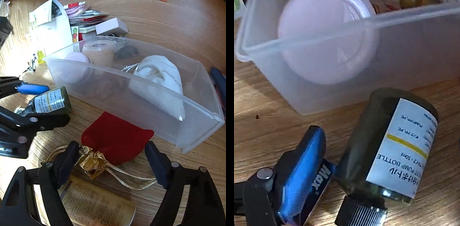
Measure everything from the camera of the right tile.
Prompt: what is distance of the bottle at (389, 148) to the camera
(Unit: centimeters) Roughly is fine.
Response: 9 centimeters

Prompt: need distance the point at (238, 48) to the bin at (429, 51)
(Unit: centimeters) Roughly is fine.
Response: 10 centimeters

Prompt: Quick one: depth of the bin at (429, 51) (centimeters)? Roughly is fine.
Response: 11 centimeters

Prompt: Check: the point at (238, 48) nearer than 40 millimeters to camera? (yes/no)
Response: no

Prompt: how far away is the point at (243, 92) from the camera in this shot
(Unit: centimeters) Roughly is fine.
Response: 17 centimeters

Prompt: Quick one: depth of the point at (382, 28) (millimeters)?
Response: 89 millimeters

